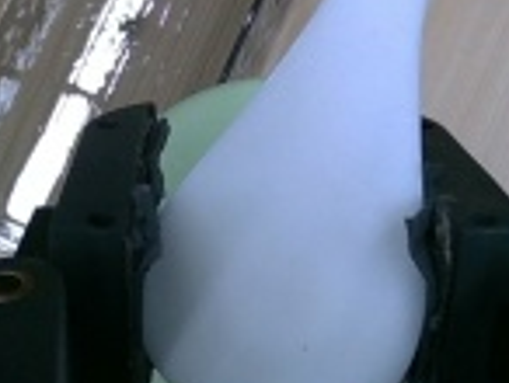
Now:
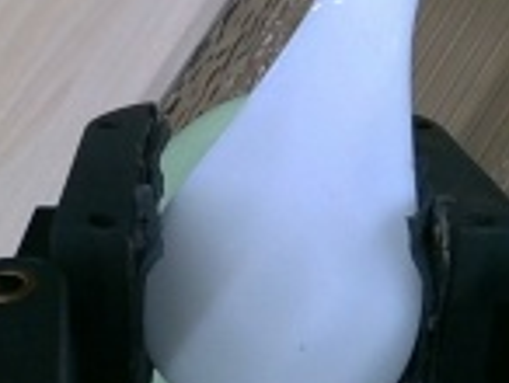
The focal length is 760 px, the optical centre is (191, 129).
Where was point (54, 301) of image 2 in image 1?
on the gripper
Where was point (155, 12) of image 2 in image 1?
out of view
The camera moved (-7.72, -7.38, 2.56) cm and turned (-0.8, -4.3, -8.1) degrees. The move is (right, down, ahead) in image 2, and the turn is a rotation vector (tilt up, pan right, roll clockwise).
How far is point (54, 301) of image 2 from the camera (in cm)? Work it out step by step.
Same point in image 1: it moves with the camera, so can't triangulate
Estimated depth ≈ 7.0 cm
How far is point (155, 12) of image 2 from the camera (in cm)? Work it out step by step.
Same point in image 1: out of view, so can't triangulate
Estimated depth ≈ 43.6 cm
